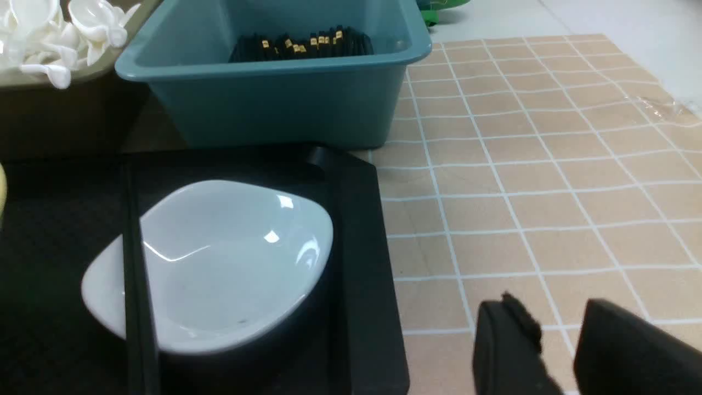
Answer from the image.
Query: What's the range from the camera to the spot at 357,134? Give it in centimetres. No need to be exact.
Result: Looks like 41 cm.
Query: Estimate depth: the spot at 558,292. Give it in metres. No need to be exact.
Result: The depth is 0.30 m.
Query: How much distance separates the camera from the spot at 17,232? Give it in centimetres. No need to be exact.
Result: It's roughly 35 cm from the lens.
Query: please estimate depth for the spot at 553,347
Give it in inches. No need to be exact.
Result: Roughly 11 in from the viewpoint.
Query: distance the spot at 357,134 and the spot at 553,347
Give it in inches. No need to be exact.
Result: 9 in
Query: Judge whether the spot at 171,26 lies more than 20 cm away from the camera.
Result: yes
